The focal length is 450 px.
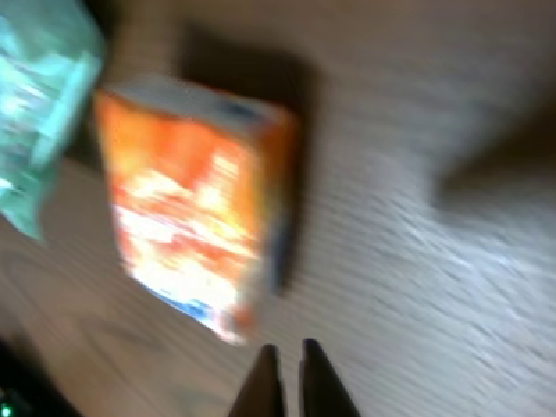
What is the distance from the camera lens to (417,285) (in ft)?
0.397

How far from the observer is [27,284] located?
1.127 ft

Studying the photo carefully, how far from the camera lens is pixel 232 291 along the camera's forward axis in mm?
129

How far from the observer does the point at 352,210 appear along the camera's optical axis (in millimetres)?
125

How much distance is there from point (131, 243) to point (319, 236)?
0.193 ft

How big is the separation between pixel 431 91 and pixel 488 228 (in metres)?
0.034

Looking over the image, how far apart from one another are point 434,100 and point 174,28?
8.3cm

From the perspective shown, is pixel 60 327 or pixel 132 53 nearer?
pixel 132 53

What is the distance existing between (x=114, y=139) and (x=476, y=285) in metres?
0.102

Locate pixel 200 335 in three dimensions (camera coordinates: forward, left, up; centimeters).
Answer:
(20.6, 3.5, -5.8)

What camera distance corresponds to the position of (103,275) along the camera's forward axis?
247 mm

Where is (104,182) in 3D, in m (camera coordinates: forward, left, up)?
(0.203, 0.078, 0.012)

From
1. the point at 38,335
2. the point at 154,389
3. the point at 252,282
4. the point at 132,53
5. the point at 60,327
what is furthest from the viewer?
the point at 38,335

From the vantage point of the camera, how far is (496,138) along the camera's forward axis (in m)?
0.094

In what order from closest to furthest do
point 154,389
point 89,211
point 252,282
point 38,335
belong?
point 252,282 < point 89,211 < point 154,389 < point 38,335

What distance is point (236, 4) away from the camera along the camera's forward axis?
0.394 ft

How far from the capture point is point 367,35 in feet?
0.334

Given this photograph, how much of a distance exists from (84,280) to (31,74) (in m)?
0.150

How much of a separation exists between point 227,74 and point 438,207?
2.76 inches

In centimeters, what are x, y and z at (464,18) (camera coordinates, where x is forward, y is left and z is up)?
(8.8, -3.7, 3.7)

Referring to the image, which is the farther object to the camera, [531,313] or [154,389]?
[154,389]

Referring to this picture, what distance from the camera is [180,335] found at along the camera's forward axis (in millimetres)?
219

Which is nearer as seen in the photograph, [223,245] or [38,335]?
[223,245]
